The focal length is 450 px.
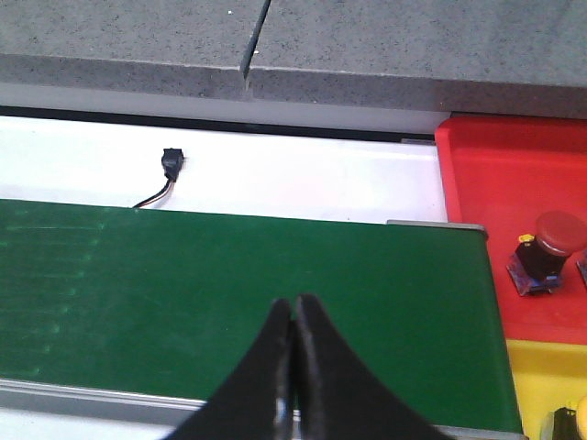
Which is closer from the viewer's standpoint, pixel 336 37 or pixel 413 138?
pixel 336 37

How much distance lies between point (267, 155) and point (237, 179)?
4.8 cm

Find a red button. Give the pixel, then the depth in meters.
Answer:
(555, 240), 0.344 meters

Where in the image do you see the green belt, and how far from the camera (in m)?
(184, 285), 0.334 m

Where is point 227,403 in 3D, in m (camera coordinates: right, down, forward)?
(-0.010, 0.030, 0.070)

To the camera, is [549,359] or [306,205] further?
[306,205]

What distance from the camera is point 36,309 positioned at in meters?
0.325

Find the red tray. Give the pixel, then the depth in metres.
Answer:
(495, 175), 0.487 metres

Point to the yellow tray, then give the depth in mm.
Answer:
(537, 368), 348 mm

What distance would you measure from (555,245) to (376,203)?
6.69 inches

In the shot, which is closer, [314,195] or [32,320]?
[32,320]

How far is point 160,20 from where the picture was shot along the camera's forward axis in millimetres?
519

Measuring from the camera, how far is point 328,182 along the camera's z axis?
488 millimetres

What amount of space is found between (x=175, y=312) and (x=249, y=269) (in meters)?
0.061

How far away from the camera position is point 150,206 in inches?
18.46

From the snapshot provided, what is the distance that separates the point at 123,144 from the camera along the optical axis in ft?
1.741

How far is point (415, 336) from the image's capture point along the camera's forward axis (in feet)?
1.004

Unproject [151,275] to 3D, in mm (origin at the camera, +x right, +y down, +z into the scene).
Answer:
(-104, 50, 340)

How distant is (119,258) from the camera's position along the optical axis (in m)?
0.350

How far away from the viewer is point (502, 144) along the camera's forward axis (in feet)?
1.633

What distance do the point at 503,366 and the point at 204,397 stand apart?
19.2 cm
